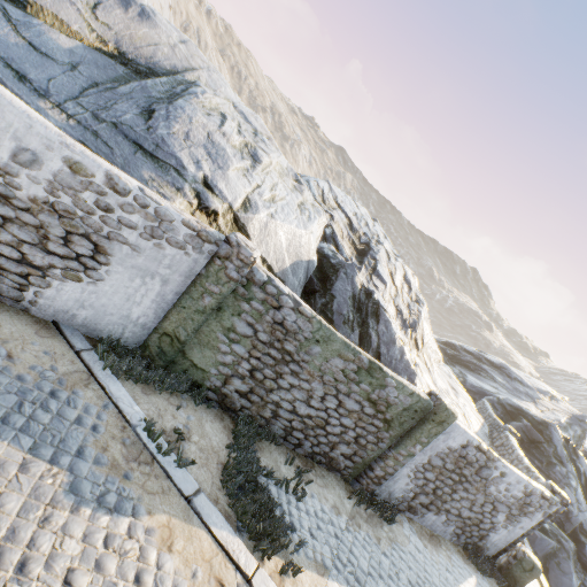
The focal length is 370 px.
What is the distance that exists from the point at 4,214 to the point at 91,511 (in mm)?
4422

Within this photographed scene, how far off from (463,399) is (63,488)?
18950 millimetres

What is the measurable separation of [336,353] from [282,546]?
3681mm

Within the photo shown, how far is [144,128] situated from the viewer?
24.8 feet

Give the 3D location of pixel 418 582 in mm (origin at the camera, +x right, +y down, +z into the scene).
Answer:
(2811, 6506, 8096)

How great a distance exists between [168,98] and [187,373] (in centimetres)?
646

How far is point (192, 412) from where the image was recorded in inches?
287

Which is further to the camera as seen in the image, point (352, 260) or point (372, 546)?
point (352, 260)

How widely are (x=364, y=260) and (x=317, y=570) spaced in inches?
462

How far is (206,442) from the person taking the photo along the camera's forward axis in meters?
6.88

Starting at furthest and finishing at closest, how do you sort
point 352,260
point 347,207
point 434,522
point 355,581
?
point 347,207
point 352,260
point 434,522
point 355,581

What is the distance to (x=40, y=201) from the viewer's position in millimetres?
5572

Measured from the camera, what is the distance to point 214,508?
18.8 feet

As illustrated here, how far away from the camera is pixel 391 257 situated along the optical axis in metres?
18.7

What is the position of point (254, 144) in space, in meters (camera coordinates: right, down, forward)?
(-1.10, -4.16, 10.39)

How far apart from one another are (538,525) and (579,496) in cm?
1023

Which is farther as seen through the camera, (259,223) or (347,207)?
(347,207)

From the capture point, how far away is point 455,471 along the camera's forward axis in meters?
9.82

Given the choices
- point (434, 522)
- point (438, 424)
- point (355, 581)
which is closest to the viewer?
point (355, 581)

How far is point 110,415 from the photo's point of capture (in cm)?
583

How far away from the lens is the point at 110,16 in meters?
9.41

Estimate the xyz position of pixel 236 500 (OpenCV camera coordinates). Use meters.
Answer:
(-0.99, 3.55, 6.19)

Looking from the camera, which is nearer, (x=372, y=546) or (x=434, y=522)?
(x=372, y=546)
